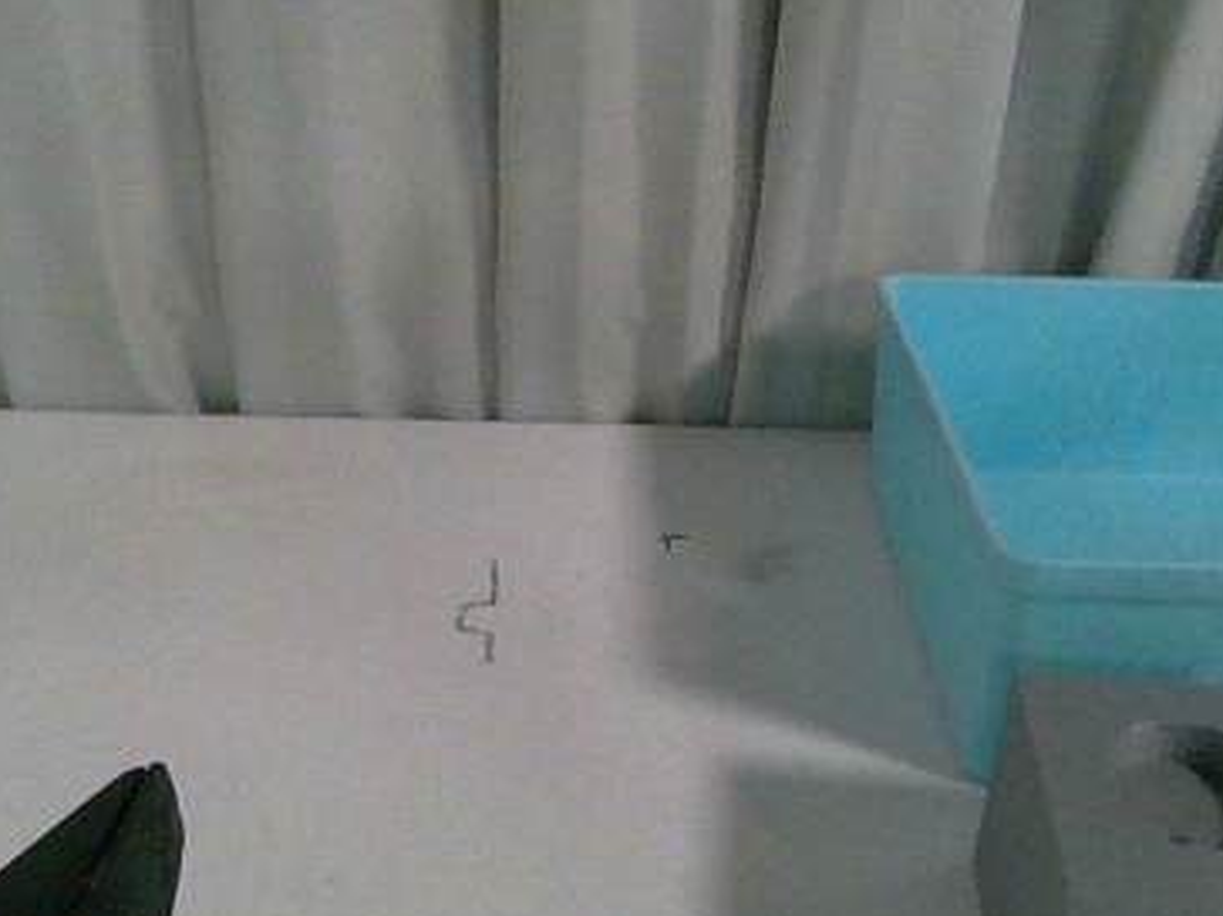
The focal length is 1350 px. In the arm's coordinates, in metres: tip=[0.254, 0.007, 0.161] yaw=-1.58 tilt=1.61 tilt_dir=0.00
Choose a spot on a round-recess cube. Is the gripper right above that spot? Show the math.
Round-recess cube: pixel (1147, 897)
Spot straight below the gripper: below the picture
Offset right in the picture ≈ 0.137 m
Offset up in the picture ≈ 0.165 m
Picture right, in the arm's axes = (cos(yaw), sin(yaw)) = (cos(-1.58), sin(-1.58)) = (-0.009, -1.000)
Picture up, in the arm's axes = (-sin(yaw), cos(yaw)) = (1.000, -0.009)
Move = offset right · picture right + offset up · picture up = 0.137 · (-0.009, -1.000) + 0.165 · (1.000, -0.009) = (0.164, -0.138) m
New position = tip + move = (0.254, 0.007) + (0.164, -0.138) = (0.418, -0.131) m
Distance to move = √(0.164² + (-0.138)²) = 0.214 m
Lined up (within 0.02 m)? 0.214 ≥ 0.02, so no
